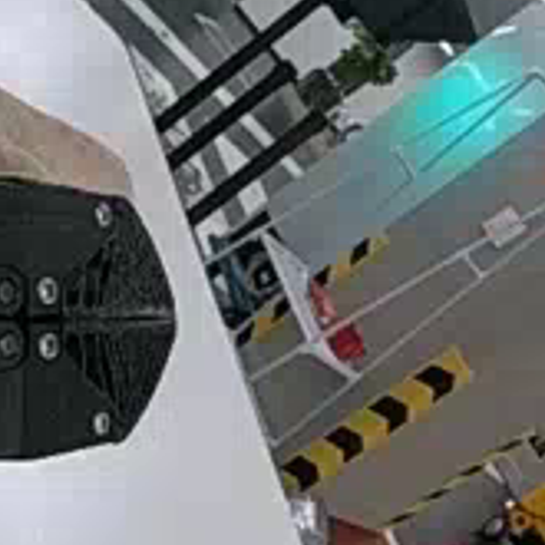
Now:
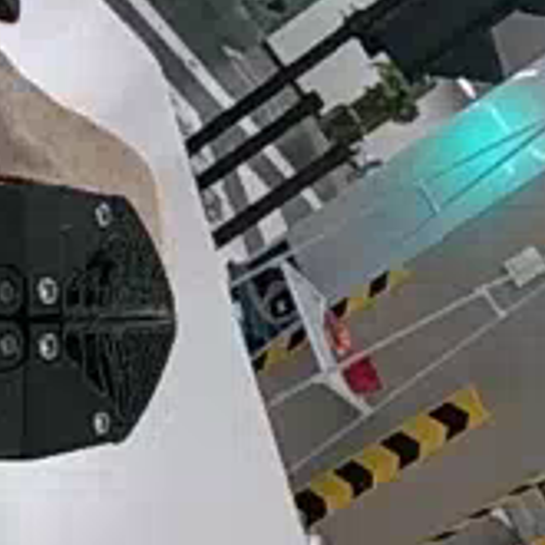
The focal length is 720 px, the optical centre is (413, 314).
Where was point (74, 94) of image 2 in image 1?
[45, 84]
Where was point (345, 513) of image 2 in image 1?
[337, 478]
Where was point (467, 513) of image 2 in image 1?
[459, 471]
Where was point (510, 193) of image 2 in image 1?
[486, 154]
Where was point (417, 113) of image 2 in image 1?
[396, 74]
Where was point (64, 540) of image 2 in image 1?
[58, 513]
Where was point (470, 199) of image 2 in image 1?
[448, 162]
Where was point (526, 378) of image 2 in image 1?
[509, 338]
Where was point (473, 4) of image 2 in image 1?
out of view
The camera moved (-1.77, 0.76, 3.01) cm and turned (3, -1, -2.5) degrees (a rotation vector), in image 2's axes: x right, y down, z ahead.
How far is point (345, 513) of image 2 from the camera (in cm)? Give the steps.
Match in image 1: (337, 478)
Lens distortion: small
With the camera's turn undone = (337, 478) rotated by (-3, 1, 2.5) degrees = (341, 515)
Parallax in x = 341 − 345 = -4 px, too small to triangulate
Depth by eye ≈ 250.9 cm
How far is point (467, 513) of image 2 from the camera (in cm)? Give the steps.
Match in image 1: (459, 471)
Lens distortion: small
With the camera's turn undone = (459, 471) rotated by (-3, 1, 2.5) degrees = (464, 513)
Parallax in x = 464 − 467 = -3 px, too small to triangulate
Depth by eye ≈ 287.9 cm
